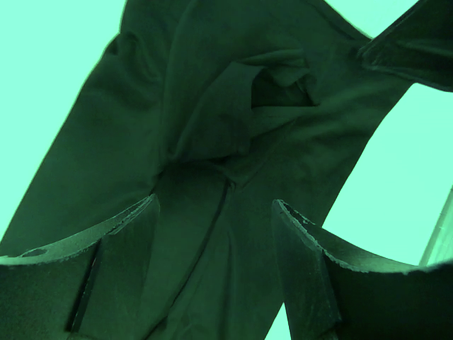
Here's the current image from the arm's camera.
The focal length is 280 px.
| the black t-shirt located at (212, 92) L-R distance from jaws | Left by 6 mm. |
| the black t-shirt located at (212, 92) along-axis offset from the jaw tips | 113 mm. |
